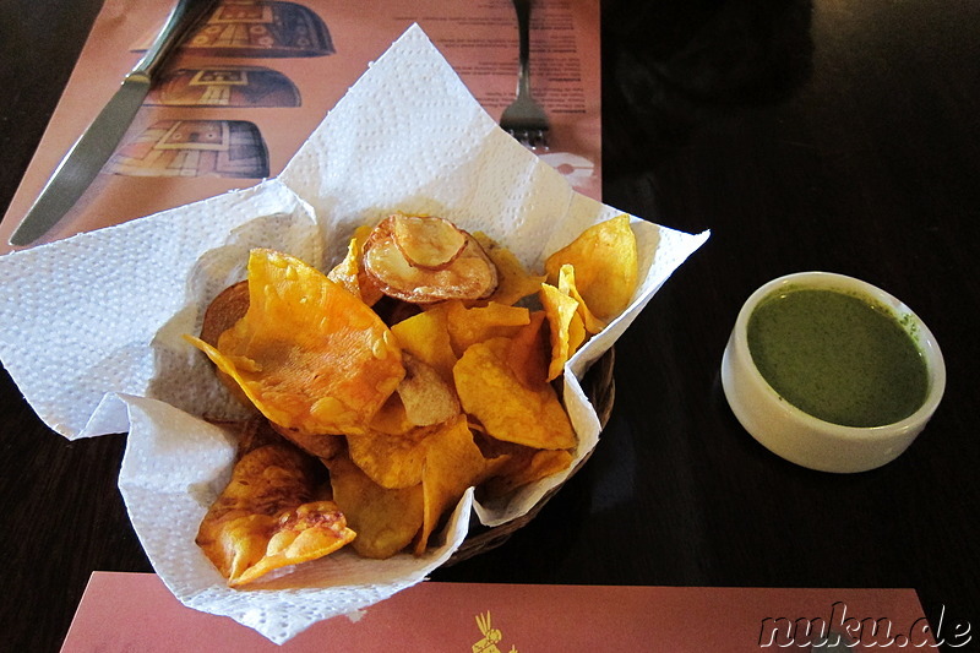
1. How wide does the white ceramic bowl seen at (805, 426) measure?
10 cm
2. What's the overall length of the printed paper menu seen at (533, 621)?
38 cm
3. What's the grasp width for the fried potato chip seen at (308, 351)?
6 cm
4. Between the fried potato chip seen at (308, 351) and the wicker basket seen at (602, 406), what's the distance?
13 cm
